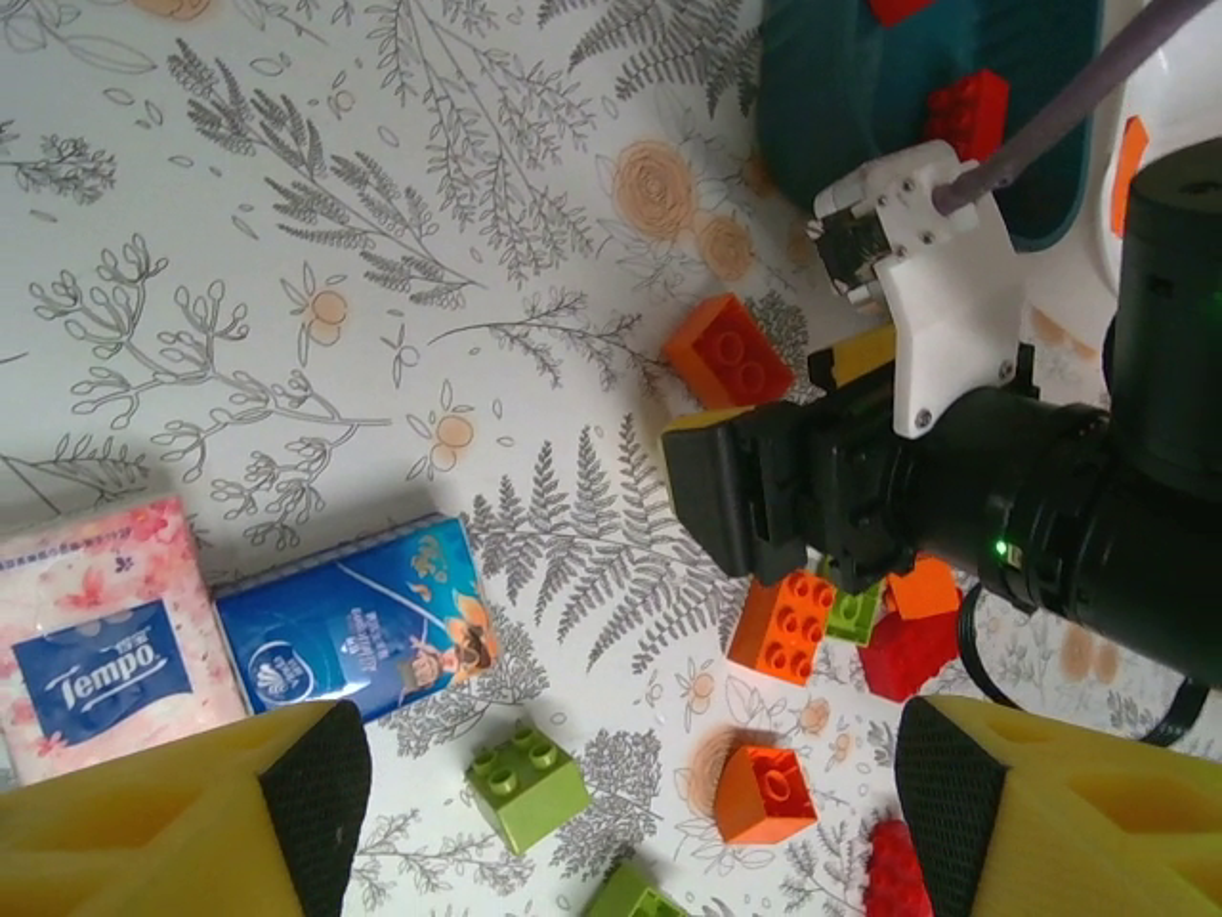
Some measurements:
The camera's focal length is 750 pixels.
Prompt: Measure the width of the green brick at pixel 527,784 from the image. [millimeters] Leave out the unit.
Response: 35

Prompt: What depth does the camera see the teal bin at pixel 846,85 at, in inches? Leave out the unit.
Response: 10.3

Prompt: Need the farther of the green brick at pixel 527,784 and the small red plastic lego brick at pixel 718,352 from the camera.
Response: small red plastic lego brick

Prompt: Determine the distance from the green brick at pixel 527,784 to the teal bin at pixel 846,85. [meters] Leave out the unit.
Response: 0.267

